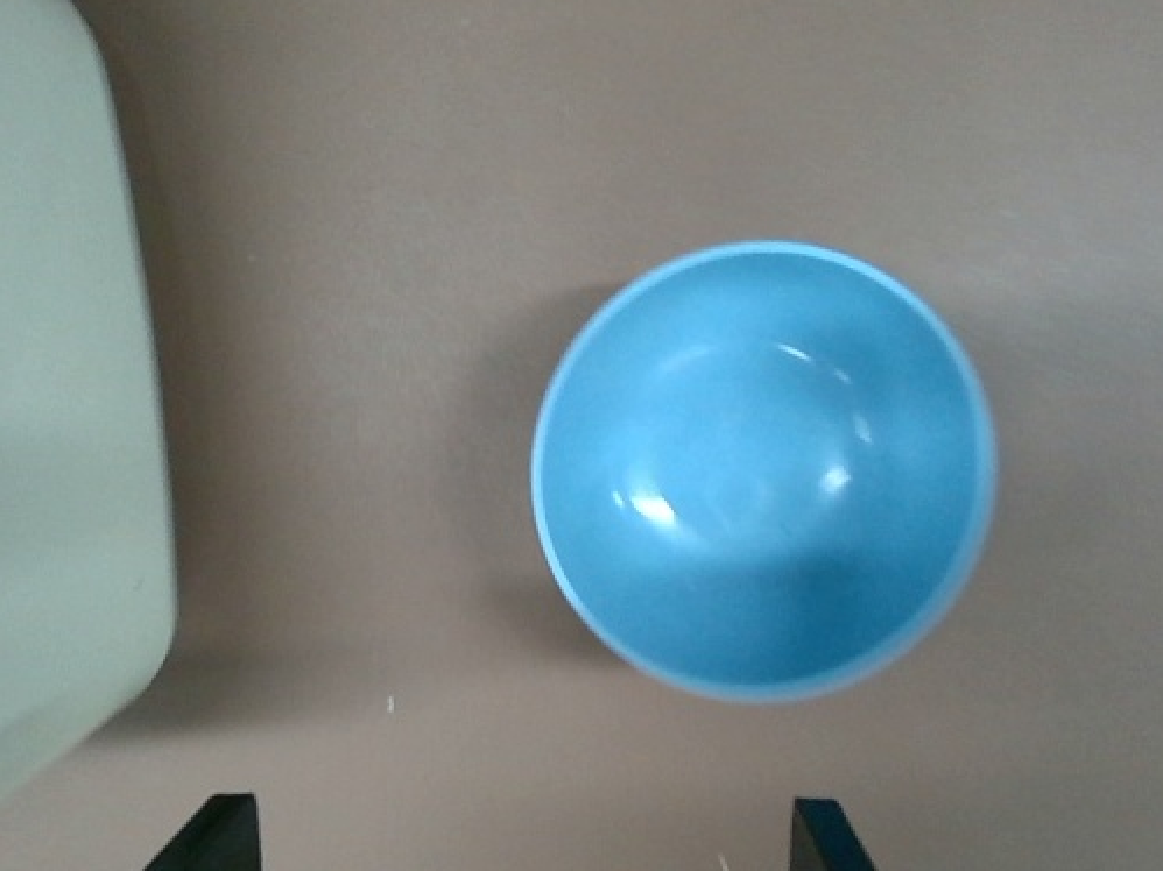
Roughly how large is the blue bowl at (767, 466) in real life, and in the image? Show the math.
Real size: about 13.7 cm
Opposite edges: (532, 471), (994, 471)
Apparent size = 994 - 532 = 462 px
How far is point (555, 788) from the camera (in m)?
0.334
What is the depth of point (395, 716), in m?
0.328
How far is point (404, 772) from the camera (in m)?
0.331
